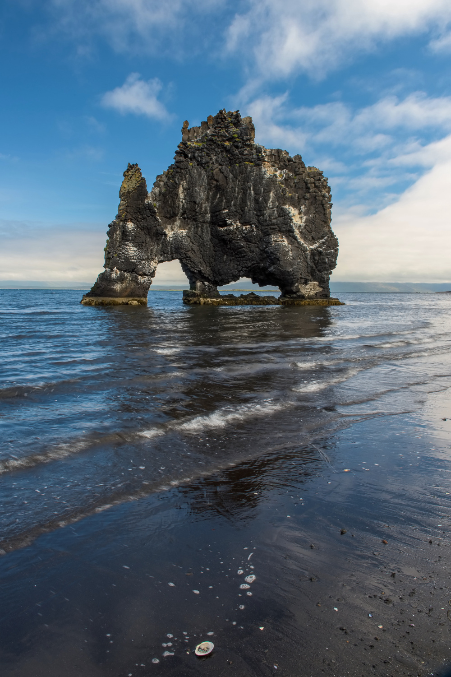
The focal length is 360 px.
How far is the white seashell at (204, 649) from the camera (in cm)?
204.7
